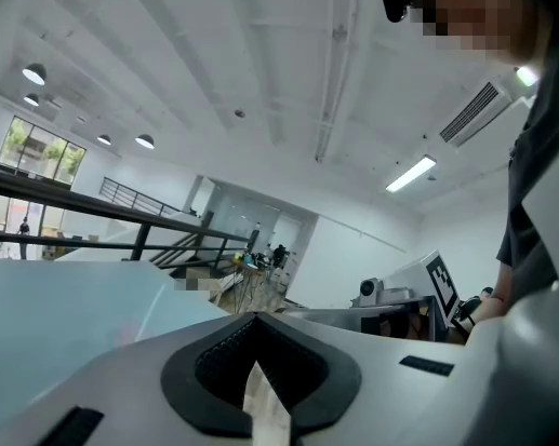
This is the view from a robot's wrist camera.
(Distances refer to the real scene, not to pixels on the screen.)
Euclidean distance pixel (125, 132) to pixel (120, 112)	1287 mm.
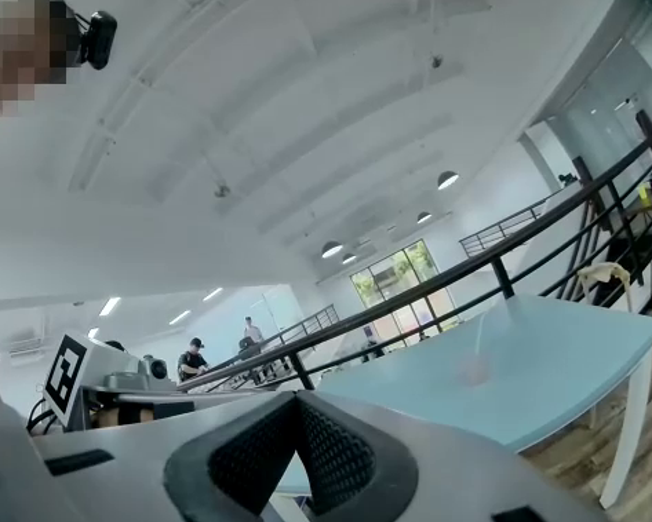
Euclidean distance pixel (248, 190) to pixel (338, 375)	3762 mm.
